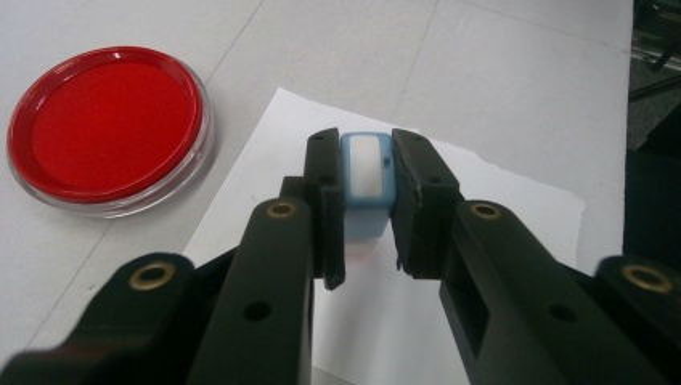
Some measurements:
Q1. Is it pixel (384, 305) or pixel (265, 321) that's closer to the camera? Answer in a sentence.
A1. Pixel (265, 321) is closer to the camera.

Q2. Is it pixel (492, 145) or pixel (365, 348) that's closer to the camera? Answer in a sentence.
A2. Pixel (365, 348) is closer to the camera.

Q3. Is it pixel (522, 153) or pixel (357, 328) that's closer to the camera? Answer in a sentence.
A3. Pixel (357, 328) is closer to the camera.

Q4. Could you estimate how far pixel (452, 156) is from the camera? Tell me briefly.
A4. Roughly 6.3 inches from the viewpoint.

Q5. Length of the straight line joining pixel (365, 348) and pixel (357, 328)? Tell me briefly.
A5. Looks like 0.3 inches.

Q6. How far apart are pixel (452, 156) and pixel (265, 321) in real space, point to point? Tell me briefly.
A6. About 5.1 inches apart.

